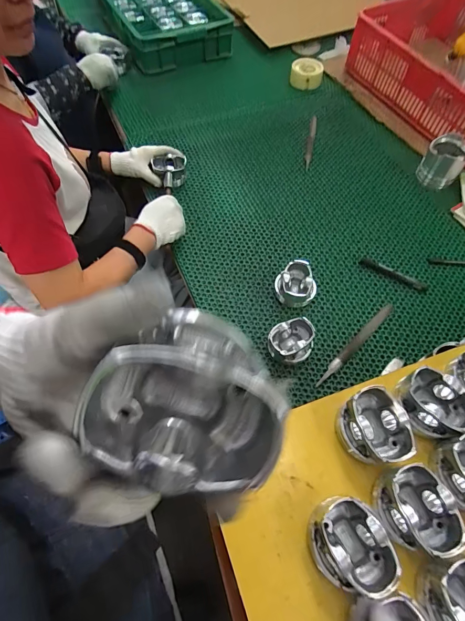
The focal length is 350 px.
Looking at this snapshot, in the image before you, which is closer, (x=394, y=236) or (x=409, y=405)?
(x=409, y=405)

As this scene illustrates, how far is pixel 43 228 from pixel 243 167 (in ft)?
1.709

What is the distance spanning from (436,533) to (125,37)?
4.407 ft

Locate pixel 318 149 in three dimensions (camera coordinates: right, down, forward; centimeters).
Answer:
(22.8, -42.4, 91.5)

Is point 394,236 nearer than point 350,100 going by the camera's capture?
Yes

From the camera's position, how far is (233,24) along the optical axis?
1.066 meters

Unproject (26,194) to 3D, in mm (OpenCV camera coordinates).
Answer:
(-288, -163, 484)

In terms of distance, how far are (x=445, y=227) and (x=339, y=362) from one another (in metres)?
0.443

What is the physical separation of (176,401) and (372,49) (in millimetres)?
1216

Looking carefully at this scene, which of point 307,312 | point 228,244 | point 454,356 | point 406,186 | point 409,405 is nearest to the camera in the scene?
point 409,405

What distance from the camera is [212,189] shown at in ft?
2.765

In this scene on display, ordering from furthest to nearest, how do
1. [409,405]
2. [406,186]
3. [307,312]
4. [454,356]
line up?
[406,186] > [307,312] > [454,356] > [409,405]

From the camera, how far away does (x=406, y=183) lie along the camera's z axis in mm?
867

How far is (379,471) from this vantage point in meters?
0.404

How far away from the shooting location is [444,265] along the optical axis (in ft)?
2.444

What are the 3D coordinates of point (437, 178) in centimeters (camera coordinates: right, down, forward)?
(49.1, -31.6, 82.7)

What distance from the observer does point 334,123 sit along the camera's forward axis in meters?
0.971

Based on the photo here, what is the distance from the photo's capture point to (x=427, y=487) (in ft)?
1.203

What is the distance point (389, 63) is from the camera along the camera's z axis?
3.114 feet

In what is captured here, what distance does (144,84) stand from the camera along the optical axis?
105.4 centimetres

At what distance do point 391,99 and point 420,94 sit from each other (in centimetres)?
8.4

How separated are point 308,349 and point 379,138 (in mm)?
685

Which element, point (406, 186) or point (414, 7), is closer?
point (406, 186)
